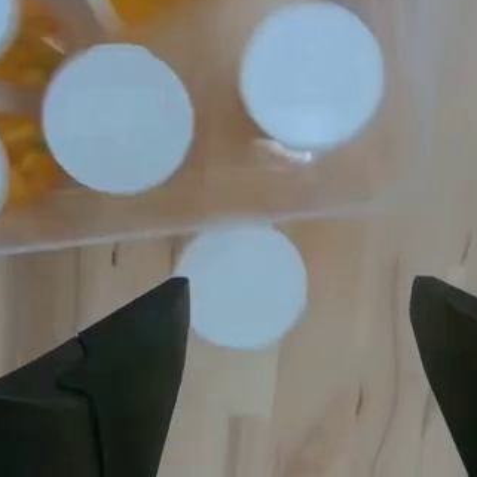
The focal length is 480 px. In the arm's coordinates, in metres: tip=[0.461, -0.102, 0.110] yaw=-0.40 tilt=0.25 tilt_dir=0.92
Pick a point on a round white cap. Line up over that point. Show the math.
Round white cap: at (311, 63)
Spot straight below the gripper: (277, 248)
Offset right in the image ≈ 0.010 m
Offset up in the image ≈ 0.059 m
Image right, in the arm's axes = (cos(yaw), sin(yaw)) = (cos(-0.40), sin(-0.40)) = (0.921, -0.389)
Image up, in the arm's axes = (-sin(yaw), cos(yaw)) = (0.389, 0.921)
Move = offset right × image right + offset up × image up = 0.010 × (0.921, -0.389) + 0.059 × (0.389, 0.921) = (0.032, 0.050) m
Target = tip + move = (0.461, -0.102) + (0.032, 0.050) = (0.493, -0.052) m
Distance to move = √(0.032² + 0.050²) = 0.059 m
Lined up already (within 0.02 m)? 0.059 ≥ 0.02, so no
